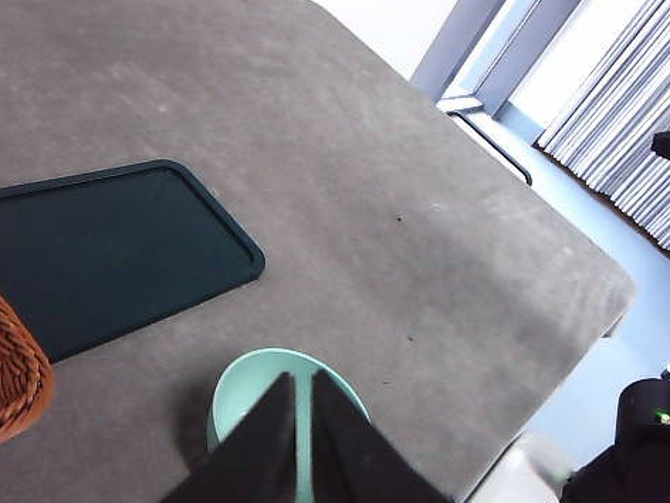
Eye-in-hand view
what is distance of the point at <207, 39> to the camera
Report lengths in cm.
90.5 centimeters
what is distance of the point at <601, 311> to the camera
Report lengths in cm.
87.3 centimeters
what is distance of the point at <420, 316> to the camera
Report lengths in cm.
67.8 centimeters
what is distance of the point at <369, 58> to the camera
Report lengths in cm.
114.3 centimeters
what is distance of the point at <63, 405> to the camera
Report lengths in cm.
42.1 centimeters
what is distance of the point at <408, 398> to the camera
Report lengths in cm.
58.3 centimeters
